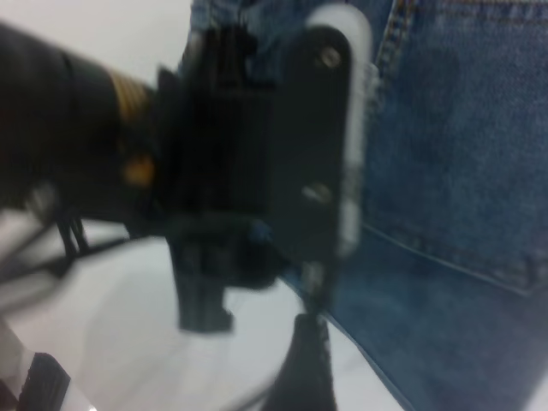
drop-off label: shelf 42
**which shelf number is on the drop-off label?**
shelf 42

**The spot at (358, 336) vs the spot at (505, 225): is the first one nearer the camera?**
Nope

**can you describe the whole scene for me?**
a blurry dark gripper with some orange-yellow parts reaches in from the left side. behind it, a piece of blue denim clothing with visible stitching lies on a pale surface. there are also some dark bits along the bottom edge.

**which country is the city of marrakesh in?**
marrakesh is in morocco.

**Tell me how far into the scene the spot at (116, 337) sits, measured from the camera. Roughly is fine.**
51 centimetres

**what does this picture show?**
a dark mechanical gripper held over a blue denim garment on a pale surface.

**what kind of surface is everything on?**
it's a plain white or pale grey surface.

